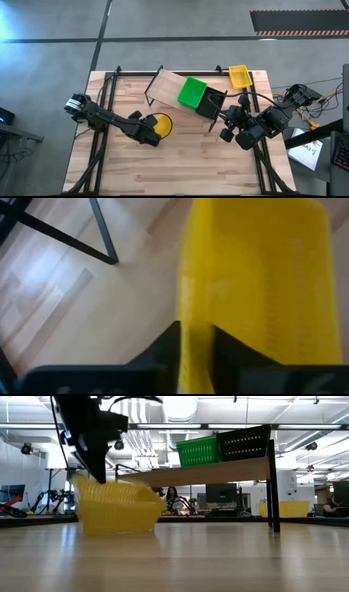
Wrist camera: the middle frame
For pointing at the yellow basket at pixel (194, 320), the required shift in the wrist image is up.
